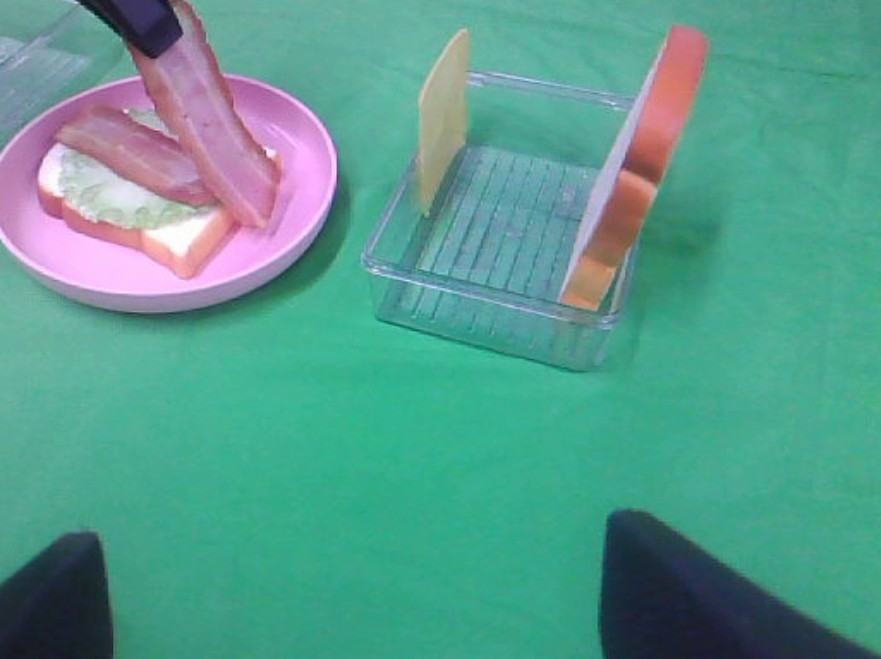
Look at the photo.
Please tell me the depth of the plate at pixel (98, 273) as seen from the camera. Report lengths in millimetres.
499 mm
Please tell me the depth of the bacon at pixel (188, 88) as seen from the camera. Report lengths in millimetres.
440 mm
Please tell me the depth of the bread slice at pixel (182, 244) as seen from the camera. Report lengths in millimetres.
486 mm
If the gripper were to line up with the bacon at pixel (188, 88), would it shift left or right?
left
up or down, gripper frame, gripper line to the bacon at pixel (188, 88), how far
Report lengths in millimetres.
up: 44 mm
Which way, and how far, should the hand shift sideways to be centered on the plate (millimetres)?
left: 133 mm
